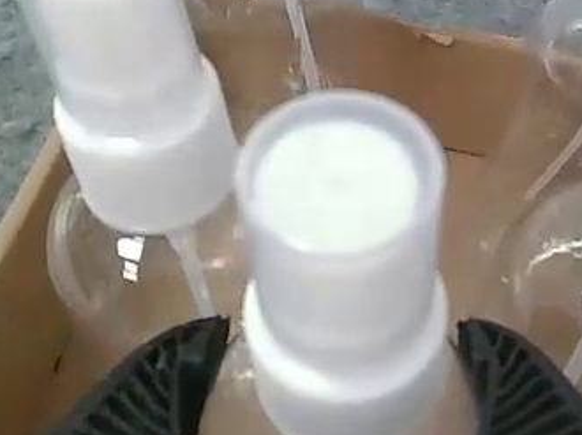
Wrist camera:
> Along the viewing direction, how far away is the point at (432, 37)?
25.1 cm.
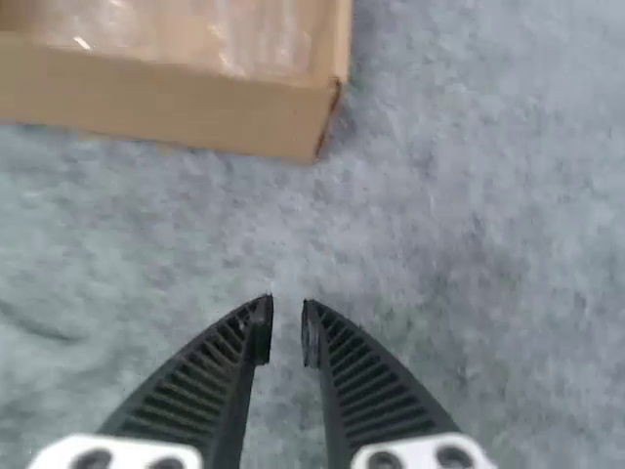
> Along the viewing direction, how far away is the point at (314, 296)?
17.9 cm.
